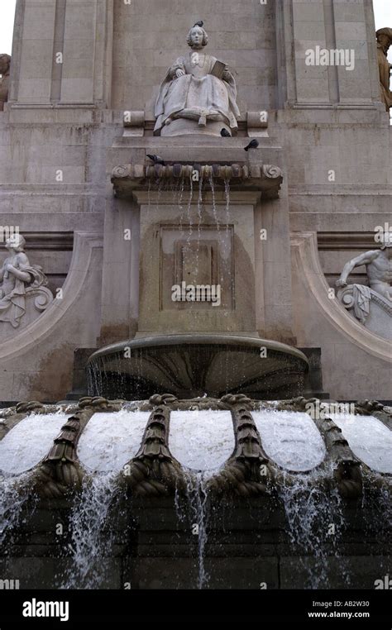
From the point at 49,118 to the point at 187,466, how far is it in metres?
11.3

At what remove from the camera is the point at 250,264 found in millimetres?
10641

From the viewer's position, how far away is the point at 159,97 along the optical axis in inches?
519

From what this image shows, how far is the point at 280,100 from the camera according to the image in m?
15.9

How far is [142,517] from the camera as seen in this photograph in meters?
4.93

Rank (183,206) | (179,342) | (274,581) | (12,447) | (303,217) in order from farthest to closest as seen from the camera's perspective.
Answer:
(303,217) → (183,206) → (179,342) → (12,447) → (274,581)

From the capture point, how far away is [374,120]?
14.5 m

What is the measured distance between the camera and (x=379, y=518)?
493 cm

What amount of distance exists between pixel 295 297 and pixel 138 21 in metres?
8.86

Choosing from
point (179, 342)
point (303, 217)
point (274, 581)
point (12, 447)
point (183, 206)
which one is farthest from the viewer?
point (303, 217)

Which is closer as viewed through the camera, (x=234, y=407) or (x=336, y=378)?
(x=234, y=407)

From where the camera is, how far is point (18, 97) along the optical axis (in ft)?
49.9

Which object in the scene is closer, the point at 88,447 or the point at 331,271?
the point at 88,447

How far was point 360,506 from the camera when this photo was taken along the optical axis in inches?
195

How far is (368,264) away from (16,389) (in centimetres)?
608

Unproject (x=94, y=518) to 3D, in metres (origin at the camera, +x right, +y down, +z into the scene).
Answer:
(-0.69, 1.39, 4.91)

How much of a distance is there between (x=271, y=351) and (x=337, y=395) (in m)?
2.73

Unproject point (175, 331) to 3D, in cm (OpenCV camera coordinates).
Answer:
(-28, 24, 1002)

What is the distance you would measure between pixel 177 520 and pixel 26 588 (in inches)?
42.5

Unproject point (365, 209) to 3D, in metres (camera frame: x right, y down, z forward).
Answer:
(3.02, -1.87, 12.80)

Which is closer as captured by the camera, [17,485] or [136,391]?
[17,485]

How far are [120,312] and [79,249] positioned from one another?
1.99 m

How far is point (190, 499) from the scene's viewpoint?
4.91m
